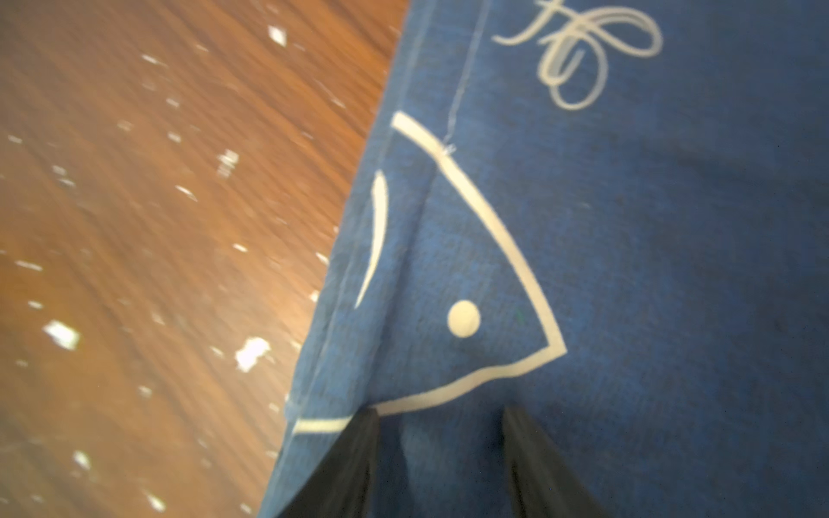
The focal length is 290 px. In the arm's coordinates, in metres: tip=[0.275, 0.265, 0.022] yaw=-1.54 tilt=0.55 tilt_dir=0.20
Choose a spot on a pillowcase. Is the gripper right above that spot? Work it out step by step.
Pillowcase: at (628, 270)
Where the gripper would land: (436, 427)
Gap right in the picture: about 0.061 m
Gap up in the picture: about 0.048 m
Picture right, in the arm's axes = (cos(yaw), sin(yaw)) = (cos(-1.54), sin(-1.54)) = (0.031, -1.000)
Picture up, in the arm's axes = (-sin(yaw), cos(yaw)) = (1.000, 0.031)
Move = gap right * picture right + gap up * picture up = 0.061 * (0.031, -1.000) + 0.048 * (1.000, 0.031) = (0.050, -0.060) m
Goal = tip + move = (0.275, 0.265) + (0.050, -0.060) = (0.325, 0.205) m
Length of the move = sqrt(0.050^2 + (-0.060)^2) = 0.078 m
Lined up (within 0.02 m)? 0.078 >= 0.02, so no
